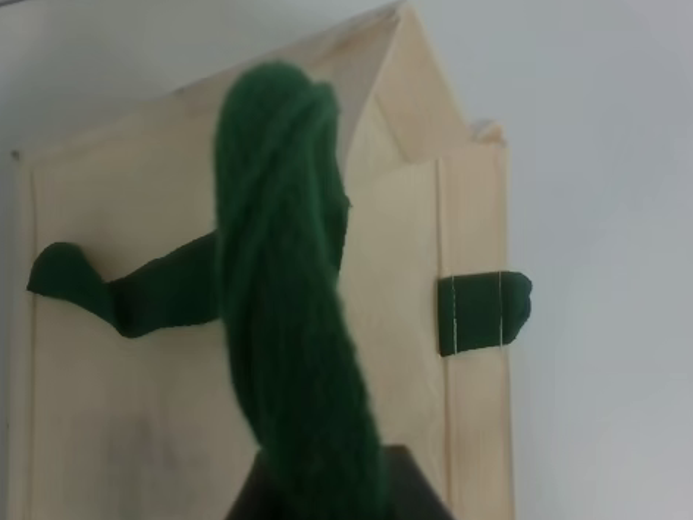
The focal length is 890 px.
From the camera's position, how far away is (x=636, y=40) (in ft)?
1.630

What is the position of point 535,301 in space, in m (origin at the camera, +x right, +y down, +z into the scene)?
(0.092, 0.021, 0.440)

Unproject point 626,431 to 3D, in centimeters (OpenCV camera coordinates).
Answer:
(13.1, 8.0, 42.3)

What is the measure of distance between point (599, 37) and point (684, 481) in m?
0.236

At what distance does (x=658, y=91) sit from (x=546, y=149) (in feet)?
0.237

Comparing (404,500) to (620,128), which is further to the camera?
(620,128)

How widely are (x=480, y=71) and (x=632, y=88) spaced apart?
81 millimetres

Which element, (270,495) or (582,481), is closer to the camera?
(270,495)

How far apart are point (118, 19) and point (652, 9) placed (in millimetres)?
292

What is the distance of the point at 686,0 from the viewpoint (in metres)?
0.510

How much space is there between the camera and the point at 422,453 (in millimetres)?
400

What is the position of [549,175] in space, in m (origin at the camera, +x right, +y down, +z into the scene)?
(0.103, -0.043, 0.463)

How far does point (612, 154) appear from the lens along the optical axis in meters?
0.471

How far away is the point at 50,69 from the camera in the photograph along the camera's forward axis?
474 mm

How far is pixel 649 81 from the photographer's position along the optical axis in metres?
0.489

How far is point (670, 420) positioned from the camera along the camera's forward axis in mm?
427

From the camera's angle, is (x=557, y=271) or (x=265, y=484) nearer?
(x=265, y=484)

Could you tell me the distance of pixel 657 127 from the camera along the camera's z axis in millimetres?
479

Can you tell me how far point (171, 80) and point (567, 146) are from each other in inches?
8.29

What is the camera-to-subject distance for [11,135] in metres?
0.461

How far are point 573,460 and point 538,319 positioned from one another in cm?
6.8
